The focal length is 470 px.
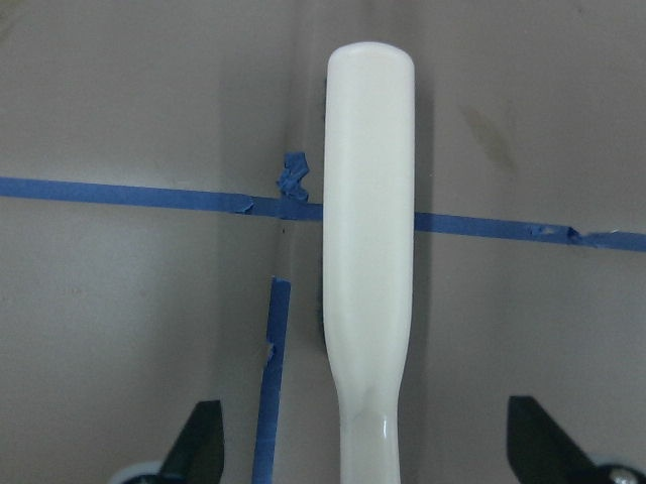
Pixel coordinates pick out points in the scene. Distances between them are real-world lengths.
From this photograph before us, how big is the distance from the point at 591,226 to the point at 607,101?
71 mm

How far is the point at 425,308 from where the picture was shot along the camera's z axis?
24.8 centimetres

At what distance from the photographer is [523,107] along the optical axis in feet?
0.84

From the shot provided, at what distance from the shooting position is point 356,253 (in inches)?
7.62

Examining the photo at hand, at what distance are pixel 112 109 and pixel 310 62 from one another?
10.8cm

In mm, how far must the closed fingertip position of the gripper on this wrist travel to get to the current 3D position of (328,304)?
50

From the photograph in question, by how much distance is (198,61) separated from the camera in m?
0.25

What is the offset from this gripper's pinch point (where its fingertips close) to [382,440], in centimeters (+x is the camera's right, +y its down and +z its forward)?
(1.1, 2.5, 3.7)

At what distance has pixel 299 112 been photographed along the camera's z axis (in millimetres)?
251

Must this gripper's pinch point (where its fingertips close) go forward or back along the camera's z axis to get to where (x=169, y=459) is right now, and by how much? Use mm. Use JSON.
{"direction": "back", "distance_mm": 48}

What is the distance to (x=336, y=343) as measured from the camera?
0.645 feet

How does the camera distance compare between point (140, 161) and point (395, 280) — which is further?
point (140, 161)

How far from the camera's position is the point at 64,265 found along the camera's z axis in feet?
0.79

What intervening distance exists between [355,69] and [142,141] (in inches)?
4.80

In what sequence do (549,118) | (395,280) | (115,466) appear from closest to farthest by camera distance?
(395,280) < (115,466) < (549,118)

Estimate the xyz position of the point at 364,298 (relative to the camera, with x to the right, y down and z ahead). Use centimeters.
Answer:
(1.6, 2.3, 19.4)

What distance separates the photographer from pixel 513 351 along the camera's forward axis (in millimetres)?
249

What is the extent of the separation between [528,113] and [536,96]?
0.43 inches

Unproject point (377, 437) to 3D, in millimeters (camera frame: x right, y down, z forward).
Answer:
(22, 81, 197)

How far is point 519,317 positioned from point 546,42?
0.502 ft

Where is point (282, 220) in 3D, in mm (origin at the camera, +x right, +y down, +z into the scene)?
(-23, -12, 247)

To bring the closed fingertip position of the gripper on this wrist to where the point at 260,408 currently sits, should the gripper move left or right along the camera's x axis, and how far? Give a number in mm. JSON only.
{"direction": "left", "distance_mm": 46}

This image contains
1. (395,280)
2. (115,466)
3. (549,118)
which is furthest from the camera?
(549,118)

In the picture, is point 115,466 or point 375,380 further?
point 115,466

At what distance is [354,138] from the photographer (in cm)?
19.4

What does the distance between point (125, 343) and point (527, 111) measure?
0.25m
